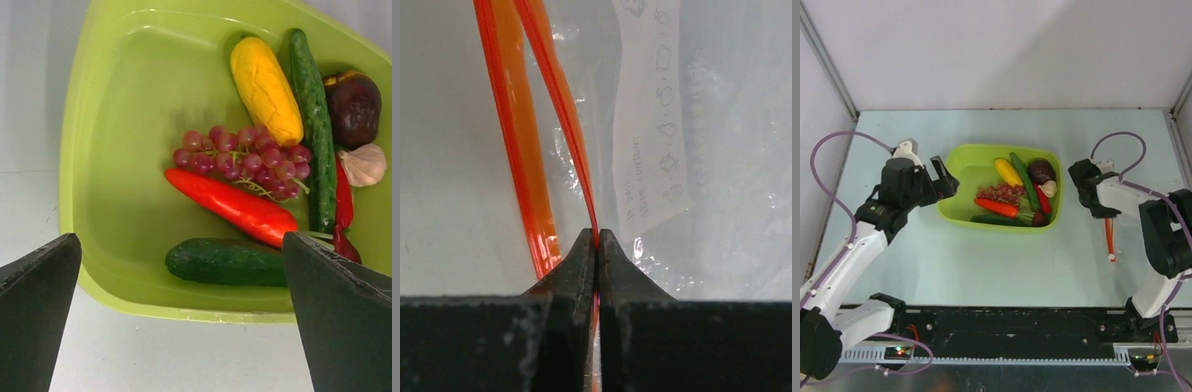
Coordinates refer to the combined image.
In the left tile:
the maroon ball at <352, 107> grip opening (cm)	6
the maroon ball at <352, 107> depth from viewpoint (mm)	368
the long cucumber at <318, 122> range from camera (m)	0.36
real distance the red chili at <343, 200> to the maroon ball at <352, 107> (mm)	103
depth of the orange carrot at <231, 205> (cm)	33
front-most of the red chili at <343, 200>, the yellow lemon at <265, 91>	yellow lemon
